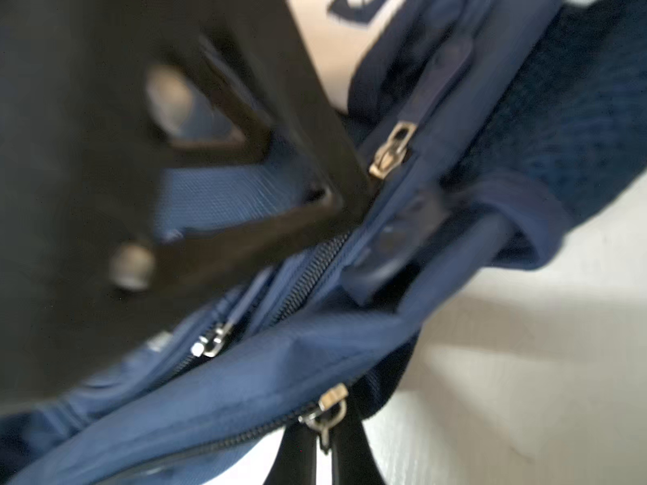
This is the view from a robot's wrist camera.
Query: What's the as-the-crow-flies distance from the surface at column 493, row 104 to the surface at column 435, row 458?
Result: 12.3 cm
Query: Estimate the real-world distance between the surface at column 484, row 93 and the surface at column 631, row 447.
Result: 11.3 cm
Query: Tell me how far into the scene the surface at column 435, row 458 sits, measured from the camera.
Result: 10.5 cm
Query: I'd like the distance from the camera to the surface at column 538, row 76.
Result: 9.5 cm
Query: In the actual world, the surface at column 502, row 323 is how far from the surface at column 538, row 76?
Result: 8.4 cm
Query: please estimate depth for the surface at column 493, row 104
Result: 9.5 cm
Query: Compute the depth of the surface at column 593, row 64 in camera coordinates.
Result: 8.5 cm
